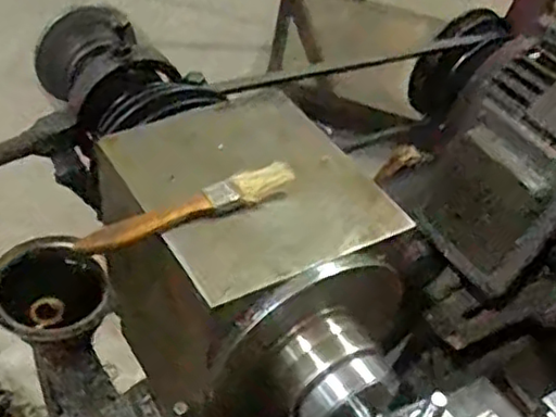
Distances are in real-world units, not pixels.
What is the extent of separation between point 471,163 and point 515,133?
4.2 centimetres

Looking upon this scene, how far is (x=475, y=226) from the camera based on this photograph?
0.637 m

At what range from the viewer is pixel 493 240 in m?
0.623

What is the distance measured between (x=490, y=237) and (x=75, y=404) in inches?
16.94

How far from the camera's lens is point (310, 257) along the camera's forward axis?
17.09 inches

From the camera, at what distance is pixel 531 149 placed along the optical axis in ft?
2.019

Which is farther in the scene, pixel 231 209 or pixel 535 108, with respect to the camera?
pixel 535 108

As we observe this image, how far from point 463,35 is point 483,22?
2.8 centimetres

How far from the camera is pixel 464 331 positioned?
0.713 metres

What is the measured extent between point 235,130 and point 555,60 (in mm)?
326

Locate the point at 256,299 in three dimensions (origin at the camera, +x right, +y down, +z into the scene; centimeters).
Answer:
(-1.3, 5.5, 42.1)

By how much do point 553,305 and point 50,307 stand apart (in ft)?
1.635

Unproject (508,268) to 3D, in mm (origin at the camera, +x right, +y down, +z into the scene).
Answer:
(198, 54, 627)

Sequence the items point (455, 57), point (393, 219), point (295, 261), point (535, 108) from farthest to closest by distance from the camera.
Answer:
1. point (455, 57)
2. point (535, 108)
3. point (393, 219)
4. point (295, 261)

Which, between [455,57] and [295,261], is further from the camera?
[455,57]

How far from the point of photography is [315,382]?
0.432 m

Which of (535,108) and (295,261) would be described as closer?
(295,261)

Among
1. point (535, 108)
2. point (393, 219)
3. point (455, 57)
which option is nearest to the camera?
point (393, 219)

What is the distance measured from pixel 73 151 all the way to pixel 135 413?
0.262m

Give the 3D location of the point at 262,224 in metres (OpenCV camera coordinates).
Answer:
(-0.011, 0.010, 0.447)

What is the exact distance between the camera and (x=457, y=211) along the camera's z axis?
2.137ft

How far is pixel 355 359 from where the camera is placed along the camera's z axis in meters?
0.438

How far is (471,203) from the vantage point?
2.102 ft
